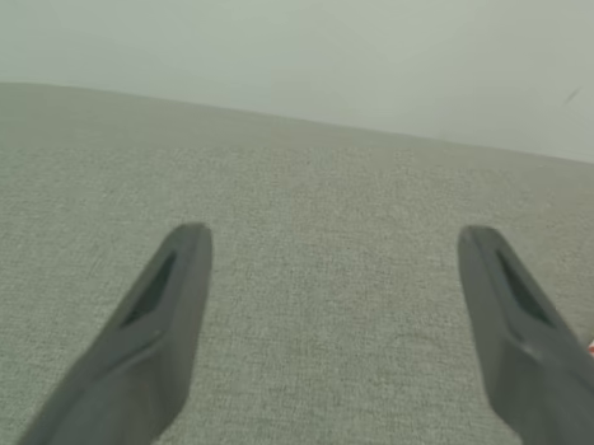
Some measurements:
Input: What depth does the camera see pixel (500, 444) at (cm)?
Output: approx. 23.0 centimeters
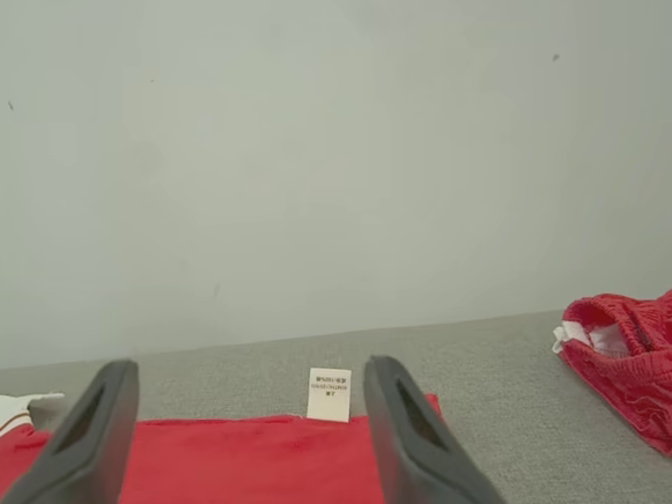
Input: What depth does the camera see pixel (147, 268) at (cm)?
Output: approx. 67.8 centimeters
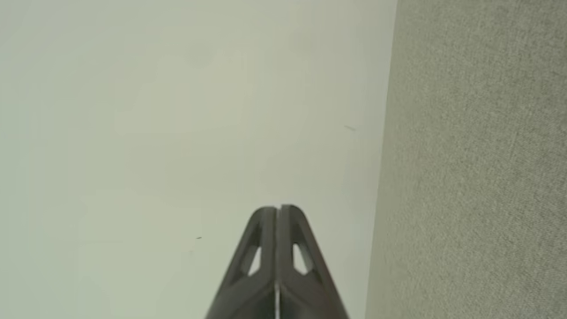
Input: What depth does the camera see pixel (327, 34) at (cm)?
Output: approx. 60.3 centimeters
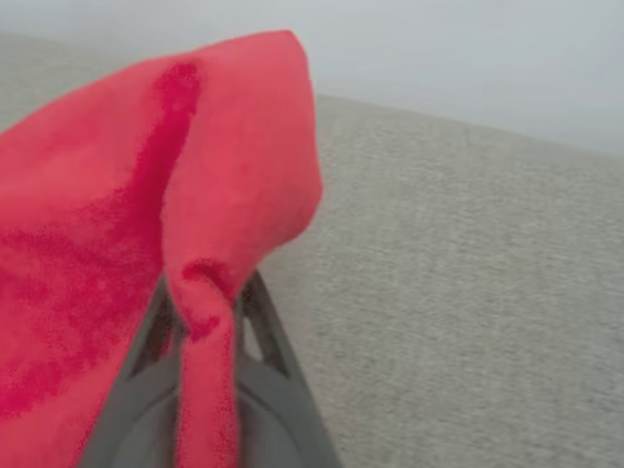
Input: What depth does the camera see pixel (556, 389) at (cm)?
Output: approx. 17.8 centimeters
